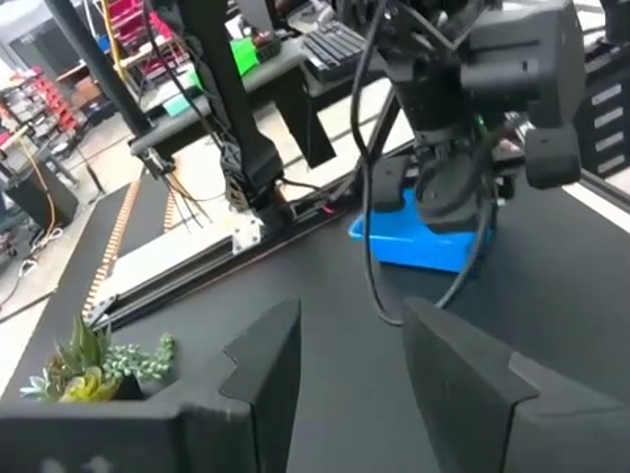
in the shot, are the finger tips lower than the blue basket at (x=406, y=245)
Yes.
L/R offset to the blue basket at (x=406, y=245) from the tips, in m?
Right 0.09 m.
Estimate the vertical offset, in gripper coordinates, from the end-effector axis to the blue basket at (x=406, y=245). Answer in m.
Down 0.11 m.
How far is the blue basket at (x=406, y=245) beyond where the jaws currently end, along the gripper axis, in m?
0.35 m.
